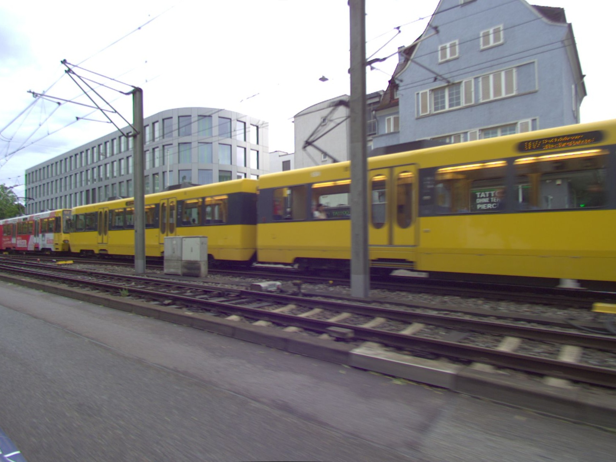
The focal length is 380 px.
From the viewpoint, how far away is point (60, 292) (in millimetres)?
9574

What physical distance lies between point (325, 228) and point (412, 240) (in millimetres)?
2701

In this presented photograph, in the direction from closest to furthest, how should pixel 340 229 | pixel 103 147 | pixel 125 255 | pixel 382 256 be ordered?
pixel 382 256, pixel 340 229, pixel 125 255, pixel 103 147

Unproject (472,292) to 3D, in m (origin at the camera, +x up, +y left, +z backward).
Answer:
(-1.40, -3.82, -9.19)

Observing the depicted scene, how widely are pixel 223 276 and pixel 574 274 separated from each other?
10505 millimetres

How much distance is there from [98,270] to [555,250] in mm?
16708

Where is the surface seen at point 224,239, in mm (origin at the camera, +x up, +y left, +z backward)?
(-310, 3204, -14507)

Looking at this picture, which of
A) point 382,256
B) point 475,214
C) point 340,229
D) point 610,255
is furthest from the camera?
point 340,229

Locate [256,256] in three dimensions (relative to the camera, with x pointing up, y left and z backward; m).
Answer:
(-0.87, 1.81, -13.37)

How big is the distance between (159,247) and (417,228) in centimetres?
1250

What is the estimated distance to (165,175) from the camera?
167 ft

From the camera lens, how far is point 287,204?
12.5 metres

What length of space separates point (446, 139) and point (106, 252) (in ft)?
63.6

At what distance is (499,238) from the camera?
8.52m

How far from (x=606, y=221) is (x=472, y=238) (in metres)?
2.33

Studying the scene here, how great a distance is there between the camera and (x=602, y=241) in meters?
7.42

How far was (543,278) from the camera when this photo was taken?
8147 mm

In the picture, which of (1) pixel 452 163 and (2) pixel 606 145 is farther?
(1) pixel 452 163

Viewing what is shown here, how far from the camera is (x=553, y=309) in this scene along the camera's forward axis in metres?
7.65

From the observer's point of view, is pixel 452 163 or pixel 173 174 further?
pixel 173 174

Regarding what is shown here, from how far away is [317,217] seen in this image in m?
14.1

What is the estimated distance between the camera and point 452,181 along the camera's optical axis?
1108 cm

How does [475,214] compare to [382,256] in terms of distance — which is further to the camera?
[382,256]
